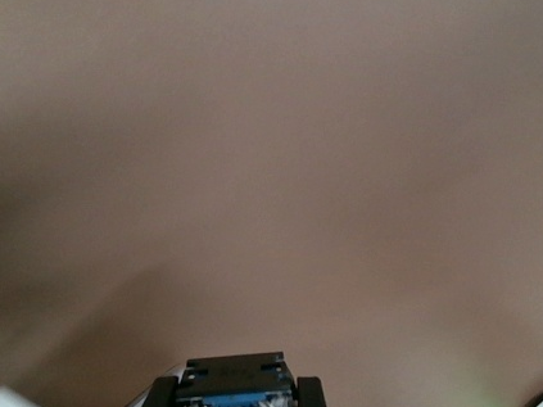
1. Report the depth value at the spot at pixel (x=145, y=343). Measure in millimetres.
It's roughly 491 millimetres from the lens.
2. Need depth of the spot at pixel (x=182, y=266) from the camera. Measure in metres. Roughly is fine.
The spot at pixel (x=182, y=266) sits about 0.47 metres away.
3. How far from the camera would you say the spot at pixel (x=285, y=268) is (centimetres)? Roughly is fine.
About 49 centimetres from the camera.
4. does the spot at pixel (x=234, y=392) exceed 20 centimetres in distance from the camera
No.
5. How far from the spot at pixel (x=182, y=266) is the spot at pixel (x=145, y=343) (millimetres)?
approx 93 millimetres
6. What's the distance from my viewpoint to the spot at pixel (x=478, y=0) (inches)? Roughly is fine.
Estimated at 17 inches.
